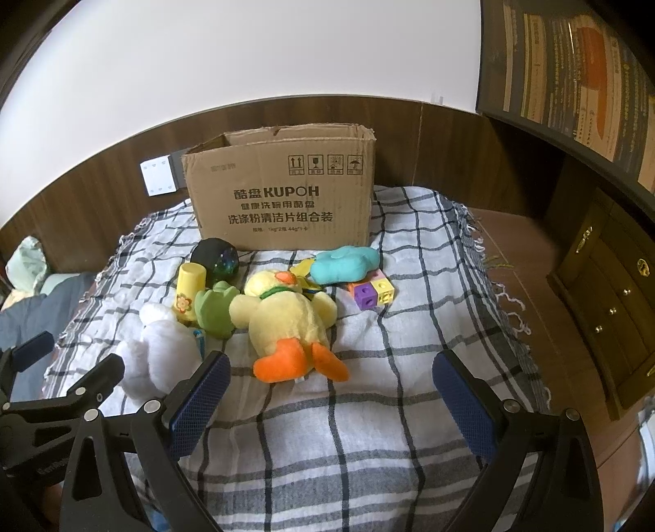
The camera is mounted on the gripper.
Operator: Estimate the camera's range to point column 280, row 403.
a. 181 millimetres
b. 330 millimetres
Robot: a.
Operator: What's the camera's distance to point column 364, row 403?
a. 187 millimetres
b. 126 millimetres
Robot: a.
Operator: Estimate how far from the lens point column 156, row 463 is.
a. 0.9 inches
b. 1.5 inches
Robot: b.
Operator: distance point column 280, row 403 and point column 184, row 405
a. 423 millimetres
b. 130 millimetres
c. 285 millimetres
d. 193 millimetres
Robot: b.
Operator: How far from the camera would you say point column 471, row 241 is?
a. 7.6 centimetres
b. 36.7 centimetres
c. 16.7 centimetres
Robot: b.
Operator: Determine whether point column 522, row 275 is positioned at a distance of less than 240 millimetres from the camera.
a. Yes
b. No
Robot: b.
